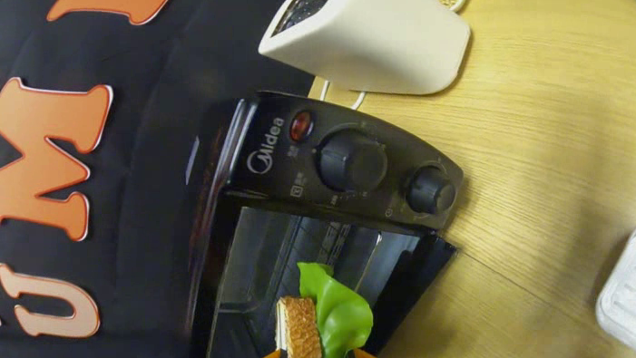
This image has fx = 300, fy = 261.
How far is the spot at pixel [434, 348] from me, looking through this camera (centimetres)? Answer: Approximately 20.3 cm
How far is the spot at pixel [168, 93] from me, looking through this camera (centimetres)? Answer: Approximately 51.9 cm
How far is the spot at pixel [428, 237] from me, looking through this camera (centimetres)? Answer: Approximately 21.6 cm
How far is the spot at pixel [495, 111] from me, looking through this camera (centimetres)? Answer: Approximately 23.0 cm
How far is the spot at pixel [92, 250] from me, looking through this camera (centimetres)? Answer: Approximately 52.2 cm
